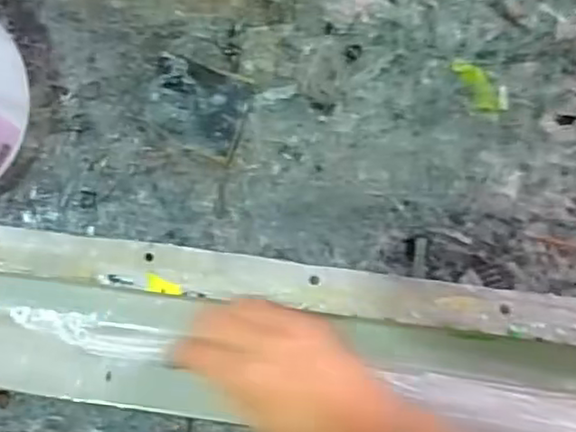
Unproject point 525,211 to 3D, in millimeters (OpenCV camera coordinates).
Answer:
(150, -1, 484)

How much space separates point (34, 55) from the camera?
46.2 centimetres

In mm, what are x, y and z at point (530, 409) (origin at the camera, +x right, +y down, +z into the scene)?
(135, 114, 416)

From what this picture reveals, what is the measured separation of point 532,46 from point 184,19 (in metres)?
0.230

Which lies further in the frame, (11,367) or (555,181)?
(555,181)

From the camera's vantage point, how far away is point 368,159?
47.7 cm

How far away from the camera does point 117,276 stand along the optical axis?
0.409 metres

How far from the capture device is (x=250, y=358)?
35.6 cm

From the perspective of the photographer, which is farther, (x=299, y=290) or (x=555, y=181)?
(x=555, y=181)

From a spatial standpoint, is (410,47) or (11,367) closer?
(11,367)

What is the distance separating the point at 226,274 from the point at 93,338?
0.097 meters

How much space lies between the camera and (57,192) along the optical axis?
0.454 metres

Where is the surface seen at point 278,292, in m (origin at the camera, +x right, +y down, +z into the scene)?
(-0.008, 0.048, 0.421)

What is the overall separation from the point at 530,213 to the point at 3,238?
0.349 metres

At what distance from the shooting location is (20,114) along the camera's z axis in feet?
1.364

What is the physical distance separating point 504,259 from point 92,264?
270mm

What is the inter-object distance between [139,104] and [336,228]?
0.162 m

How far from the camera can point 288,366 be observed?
14.05 inches

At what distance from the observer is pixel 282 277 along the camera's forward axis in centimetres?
42.6

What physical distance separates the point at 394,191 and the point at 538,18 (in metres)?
0.145

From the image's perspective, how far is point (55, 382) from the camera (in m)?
0.395
